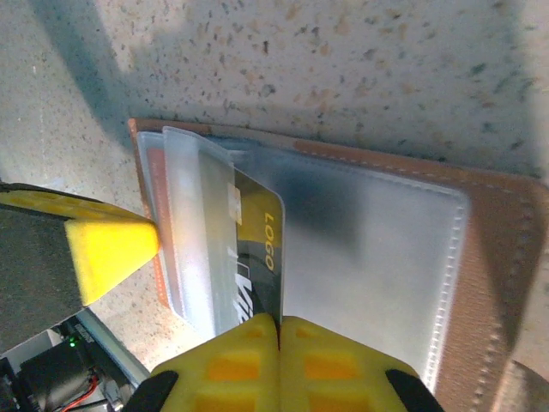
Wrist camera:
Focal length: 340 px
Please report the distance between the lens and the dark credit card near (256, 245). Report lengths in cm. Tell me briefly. It's 9.2 centimeters away.
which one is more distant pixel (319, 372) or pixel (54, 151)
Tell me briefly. Pixel (54, 151).
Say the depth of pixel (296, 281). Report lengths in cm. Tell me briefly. I'd say 11.1 centimeters.
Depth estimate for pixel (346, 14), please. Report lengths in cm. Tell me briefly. Estimated at 7.8 centimeters.
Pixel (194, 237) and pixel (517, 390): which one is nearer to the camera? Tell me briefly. Should be pixel (517, 390).
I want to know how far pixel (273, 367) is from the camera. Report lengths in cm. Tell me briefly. Estimated at 6.4 centimeters.
